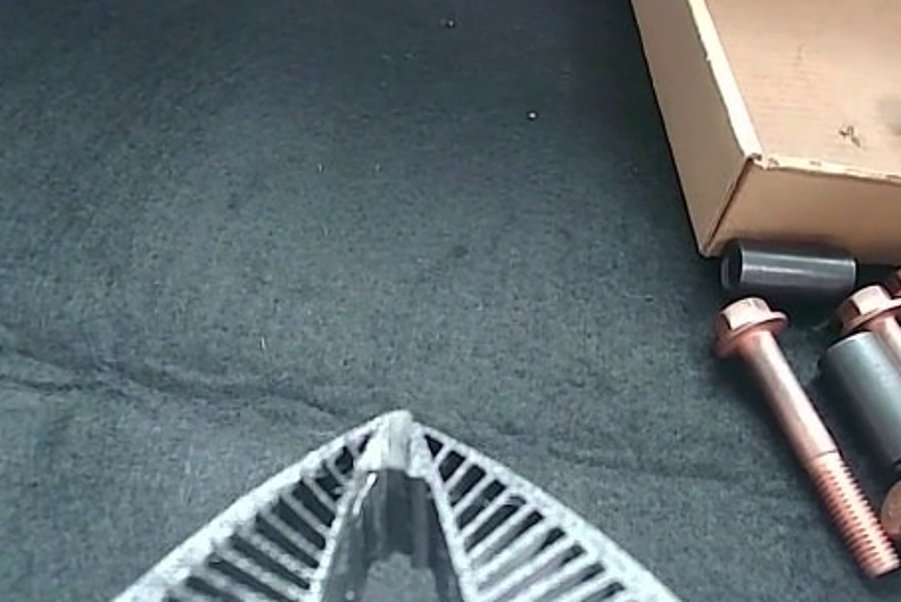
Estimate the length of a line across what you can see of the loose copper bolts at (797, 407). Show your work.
Actual span ~ 7.0 cm
Endpoints: (731, 306), (898, 564)
Span in pixels = sqrt((898 - 731)**2 + (564 - 306)**2) = 307 px
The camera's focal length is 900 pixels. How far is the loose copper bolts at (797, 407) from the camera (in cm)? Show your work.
Distance = focal length * actual span / span in pixels = 900 * 7.0 / 307 = 20.5 cm
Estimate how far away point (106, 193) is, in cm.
24.6
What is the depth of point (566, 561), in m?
0.10
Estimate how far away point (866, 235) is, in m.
0.26
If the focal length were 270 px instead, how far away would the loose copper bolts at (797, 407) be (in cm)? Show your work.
Distance = focal length * actual span / span in pixels = 270 * 7.0 / 307 = 6.2 cm
